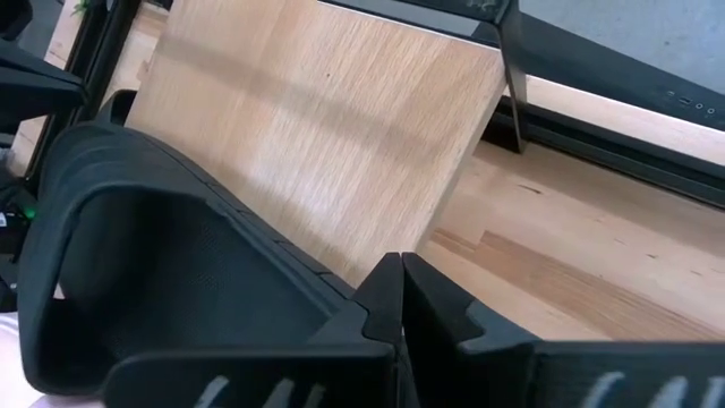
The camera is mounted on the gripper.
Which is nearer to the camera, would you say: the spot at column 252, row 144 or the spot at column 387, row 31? The spot at column 387, row 31
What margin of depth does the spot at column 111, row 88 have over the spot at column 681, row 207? 254 mm
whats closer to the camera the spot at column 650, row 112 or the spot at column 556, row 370 The spot at column 556, row 370
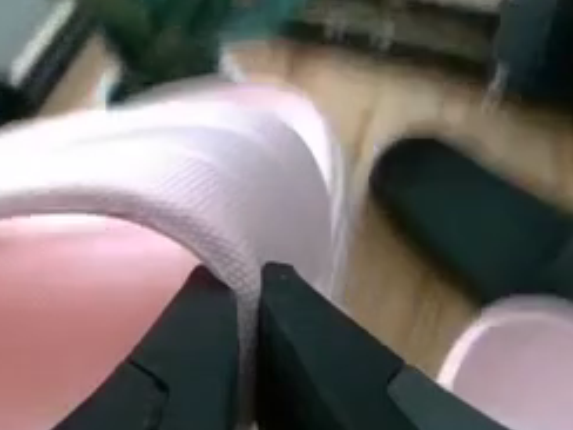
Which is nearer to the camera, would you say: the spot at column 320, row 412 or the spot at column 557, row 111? The spot at column 320, row 412
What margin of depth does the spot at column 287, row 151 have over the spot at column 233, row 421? 71 mm
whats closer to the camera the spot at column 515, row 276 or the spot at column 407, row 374 The spot at column 407, row 374
